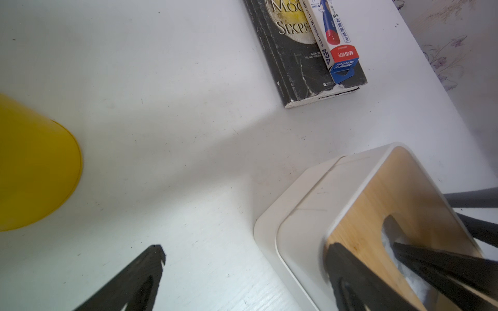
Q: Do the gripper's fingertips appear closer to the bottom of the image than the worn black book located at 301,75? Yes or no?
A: Yes.
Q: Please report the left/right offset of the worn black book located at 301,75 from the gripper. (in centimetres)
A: Maybe 7.7 cm right.
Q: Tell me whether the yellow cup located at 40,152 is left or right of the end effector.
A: Left!
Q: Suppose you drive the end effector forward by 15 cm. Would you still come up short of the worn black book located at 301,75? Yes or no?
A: yes
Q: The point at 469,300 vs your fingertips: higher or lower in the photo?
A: The point at 469,300 is lower in the photo.
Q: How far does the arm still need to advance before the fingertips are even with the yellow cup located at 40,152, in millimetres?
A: Approximately 40 mm.
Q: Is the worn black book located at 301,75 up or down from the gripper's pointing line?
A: It's up.
